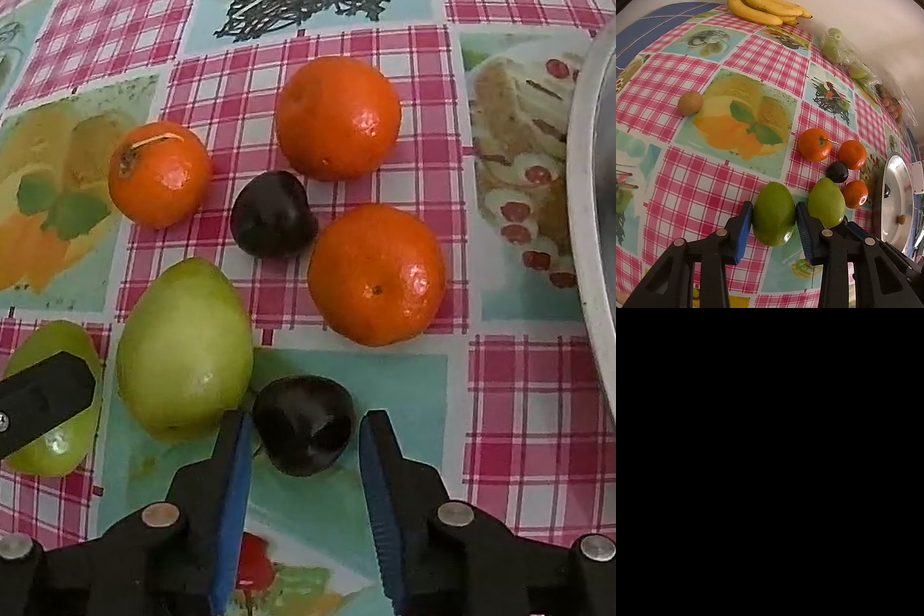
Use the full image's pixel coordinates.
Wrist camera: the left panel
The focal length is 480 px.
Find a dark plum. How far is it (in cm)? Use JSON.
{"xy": [303, 424], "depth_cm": 11.8}
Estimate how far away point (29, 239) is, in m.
0.193
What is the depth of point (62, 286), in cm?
17.9
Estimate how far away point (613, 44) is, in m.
0.107
